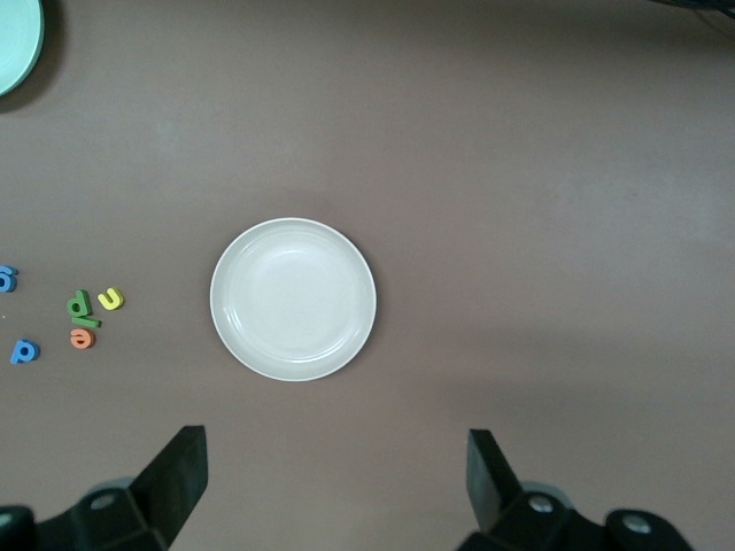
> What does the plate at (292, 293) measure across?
19.9 centimeters
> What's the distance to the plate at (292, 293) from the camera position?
55.0 centimeters
